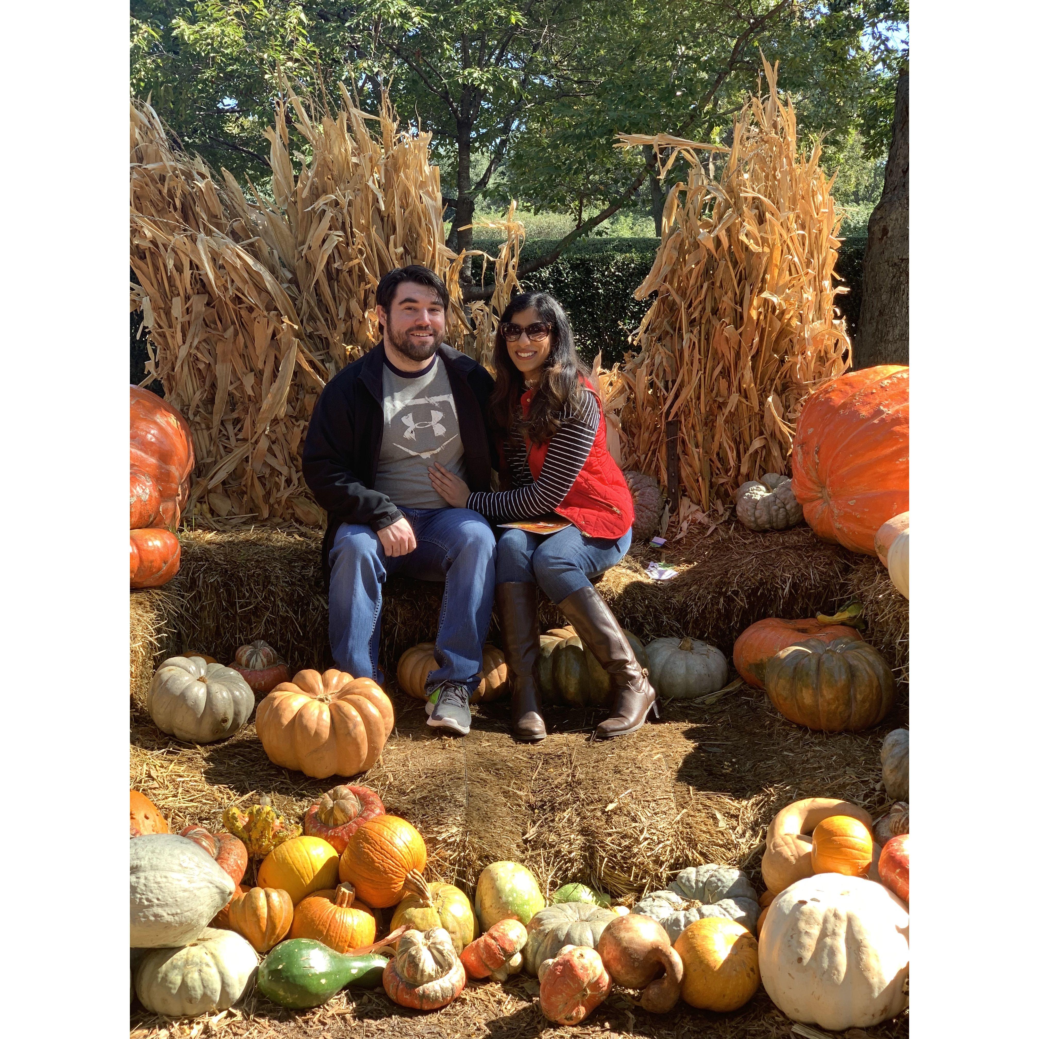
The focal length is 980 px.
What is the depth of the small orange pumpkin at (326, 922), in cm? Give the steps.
Edges: (291, 923), (376, 923)
True size ≈ 22.4 cm
Apparent size = 376 - 291 = 85 px
Distance = focal length * true size / apparent size = 980 * 22.4 / 85 = 258.3 cm
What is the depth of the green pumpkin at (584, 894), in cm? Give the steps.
Edges: (552, 893), (610, 898)
True size ≈ 16.8 cm
Apparent size = sqrt((610 - 552)^2 + (898 - 893)^2) = 58 px
Distance = focal length * true size / apparent size = 980 * 16.8 / 58 = 283.9 cm
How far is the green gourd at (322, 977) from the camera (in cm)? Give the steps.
Edges: (264, 958), (381, 984)
True size ≈ 29.0 cm
Apparent size = sqrt((381 - 264)^2 + (984 - 958)^2) = 120 px
Distance = focal length * true size / apparent size = 980 * 29.0 / 120 = 236.8 cm
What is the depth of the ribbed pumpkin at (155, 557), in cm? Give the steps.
Edges: (154, 528), (154, 587)
True size ≈ 23.7 cm
Apparent size = 587 - 528 = 59 px
Distance = focal length * true size / apparent size = 980 * 23.7 / 59 = 393.7 cm
